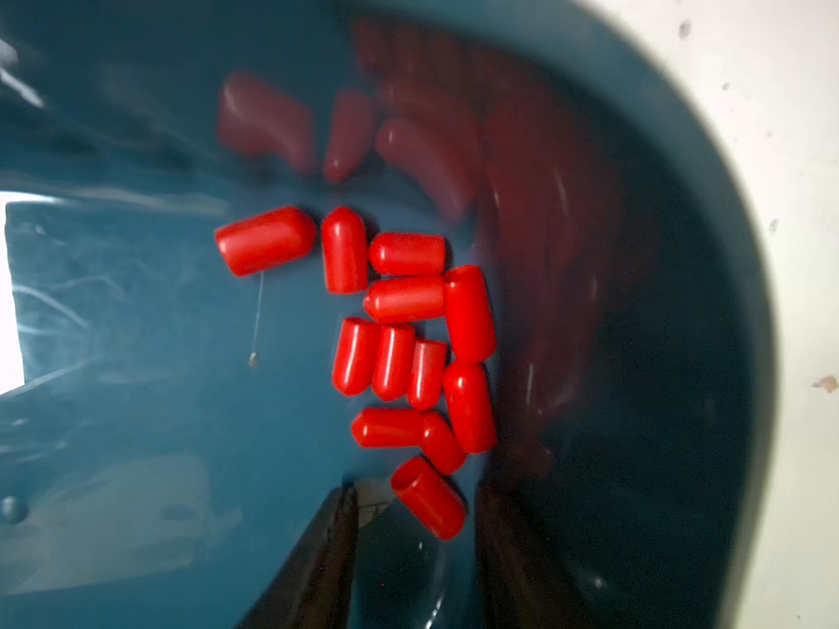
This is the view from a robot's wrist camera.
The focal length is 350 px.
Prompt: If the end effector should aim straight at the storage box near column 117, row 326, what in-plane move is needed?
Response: Left: 7cm; up: 5cm.

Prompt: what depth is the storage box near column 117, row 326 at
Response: 8cm.

